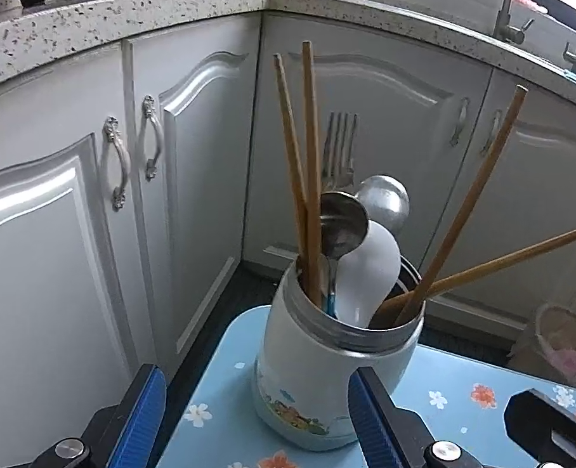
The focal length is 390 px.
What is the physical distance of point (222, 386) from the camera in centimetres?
29.1

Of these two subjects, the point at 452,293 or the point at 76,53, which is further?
the point at 452,293

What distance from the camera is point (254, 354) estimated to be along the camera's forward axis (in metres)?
0.322

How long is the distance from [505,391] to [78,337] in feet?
1.505

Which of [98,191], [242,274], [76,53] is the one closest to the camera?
[76,53]

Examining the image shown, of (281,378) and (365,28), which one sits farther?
(365,28)

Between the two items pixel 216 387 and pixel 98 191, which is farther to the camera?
pixel 98 191

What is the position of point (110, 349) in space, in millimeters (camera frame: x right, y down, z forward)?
(-236, 149, 465)

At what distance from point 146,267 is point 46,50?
357 millimetres

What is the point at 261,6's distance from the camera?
61.4 cm

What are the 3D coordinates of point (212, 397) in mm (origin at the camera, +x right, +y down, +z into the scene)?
(-58, 127, 282)

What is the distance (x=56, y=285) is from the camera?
33.0cm

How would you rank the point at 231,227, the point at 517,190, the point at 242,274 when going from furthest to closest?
the point at 242,274, the point at 231,227, the point at 517,190

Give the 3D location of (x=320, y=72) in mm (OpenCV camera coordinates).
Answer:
(68, -325, 738)

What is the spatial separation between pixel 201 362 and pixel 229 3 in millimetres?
720

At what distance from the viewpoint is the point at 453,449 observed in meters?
0.072

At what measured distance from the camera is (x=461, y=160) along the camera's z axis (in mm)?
757

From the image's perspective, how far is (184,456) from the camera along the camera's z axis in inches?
9.37

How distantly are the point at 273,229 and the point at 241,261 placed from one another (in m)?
0.157

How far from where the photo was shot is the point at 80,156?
329mm

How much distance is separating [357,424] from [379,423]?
1.8 cm

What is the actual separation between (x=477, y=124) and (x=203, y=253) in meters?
0.615

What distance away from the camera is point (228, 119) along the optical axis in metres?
0.696
